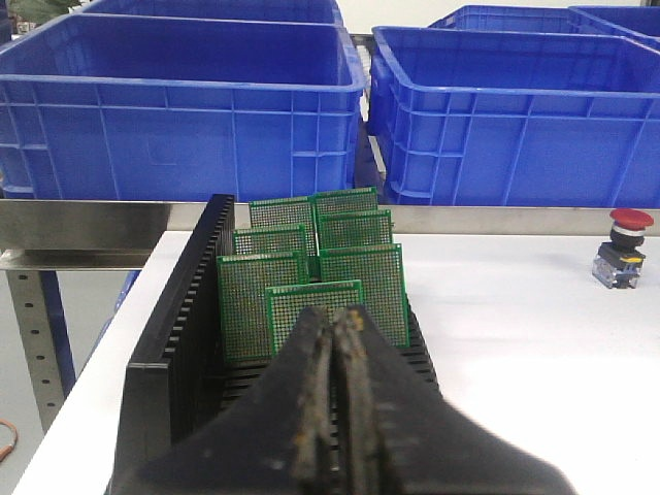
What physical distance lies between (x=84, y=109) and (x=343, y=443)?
534 millimetres

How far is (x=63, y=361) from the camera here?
0.855 metres

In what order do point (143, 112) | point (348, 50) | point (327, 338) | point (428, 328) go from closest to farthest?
point (327, 338) < point (428, 328) < point (143, 112) < point (348, 50)

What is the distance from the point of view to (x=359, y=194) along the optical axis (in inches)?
18.65

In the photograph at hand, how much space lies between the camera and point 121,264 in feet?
2.108

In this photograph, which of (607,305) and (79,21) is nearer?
(607,305)

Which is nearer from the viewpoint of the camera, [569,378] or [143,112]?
[569,378]

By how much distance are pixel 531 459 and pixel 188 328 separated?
10.14 inches

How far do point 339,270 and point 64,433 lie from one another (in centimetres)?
20.7

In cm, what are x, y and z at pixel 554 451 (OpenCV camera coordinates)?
(14.5, 14.7, 33.1)

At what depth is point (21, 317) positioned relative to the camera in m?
0.791

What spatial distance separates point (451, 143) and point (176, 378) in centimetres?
42.6

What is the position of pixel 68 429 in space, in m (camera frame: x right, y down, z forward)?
(-0.170, 0.133, 0.331)

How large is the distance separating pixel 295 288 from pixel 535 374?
8.44 inches

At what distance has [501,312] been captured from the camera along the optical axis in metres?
0.476

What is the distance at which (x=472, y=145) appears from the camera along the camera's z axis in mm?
591

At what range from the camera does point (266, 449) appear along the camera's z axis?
2.47 inches

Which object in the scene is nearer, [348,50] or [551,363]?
[551,363]

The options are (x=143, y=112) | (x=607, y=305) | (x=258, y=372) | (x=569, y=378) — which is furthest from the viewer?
(x=143, y=112)

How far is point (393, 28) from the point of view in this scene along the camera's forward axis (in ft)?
2.657

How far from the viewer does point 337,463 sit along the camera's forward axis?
110mm

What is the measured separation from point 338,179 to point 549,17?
1.498 m

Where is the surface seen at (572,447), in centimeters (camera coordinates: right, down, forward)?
(15.8, 14.5, 33.4)
